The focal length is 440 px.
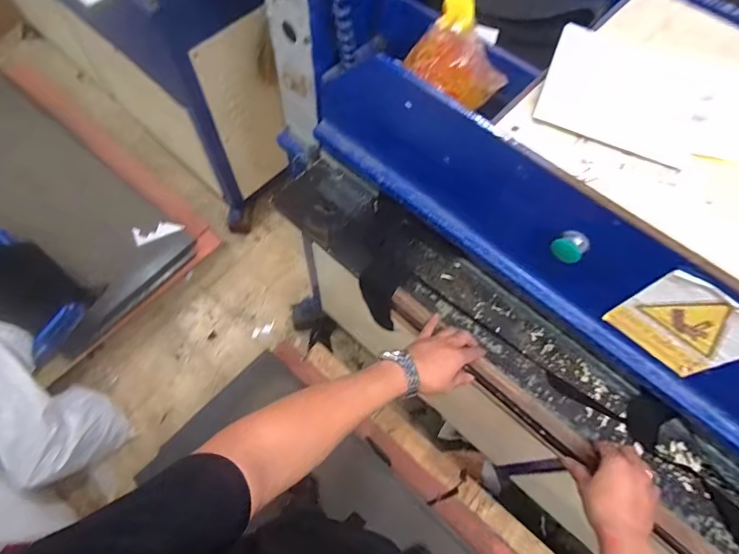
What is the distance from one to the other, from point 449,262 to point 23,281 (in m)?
1.792

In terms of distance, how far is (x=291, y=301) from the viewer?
6.200 ft

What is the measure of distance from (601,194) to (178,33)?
48.50 inches

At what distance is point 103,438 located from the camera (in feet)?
4.831

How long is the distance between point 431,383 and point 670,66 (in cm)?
55.1

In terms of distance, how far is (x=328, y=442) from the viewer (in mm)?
476

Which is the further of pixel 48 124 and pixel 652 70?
pixel 48 124

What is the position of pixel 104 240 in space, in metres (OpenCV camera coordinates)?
(-1.265, -0.172, 2.026)

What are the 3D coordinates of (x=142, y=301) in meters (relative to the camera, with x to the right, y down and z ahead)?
(-0.938, 0.101, 1.752)

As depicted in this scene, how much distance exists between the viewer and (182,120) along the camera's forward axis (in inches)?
83.74

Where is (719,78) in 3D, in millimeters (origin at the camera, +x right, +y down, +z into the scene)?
(478, -271, 634)

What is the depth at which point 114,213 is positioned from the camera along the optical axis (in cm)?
205.5

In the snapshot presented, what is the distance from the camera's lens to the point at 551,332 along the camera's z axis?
74.6 centimetres

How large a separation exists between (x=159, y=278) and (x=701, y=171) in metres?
1.753

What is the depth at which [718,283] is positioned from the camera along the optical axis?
49.7 centimetres

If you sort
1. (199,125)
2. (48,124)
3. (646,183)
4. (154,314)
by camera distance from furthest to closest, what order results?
(48,124) > (154,314) > (199,125) > (646,183)

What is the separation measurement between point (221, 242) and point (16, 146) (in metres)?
1.056

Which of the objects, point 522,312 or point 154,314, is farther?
point 154,314

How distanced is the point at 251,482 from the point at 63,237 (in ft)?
6.961

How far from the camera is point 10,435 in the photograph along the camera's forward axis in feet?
4.219

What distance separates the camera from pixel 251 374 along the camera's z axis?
5.019 ft

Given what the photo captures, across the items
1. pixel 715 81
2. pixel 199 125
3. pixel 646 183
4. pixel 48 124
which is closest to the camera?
pixel 646 183

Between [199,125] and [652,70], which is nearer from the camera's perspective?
[652,70]
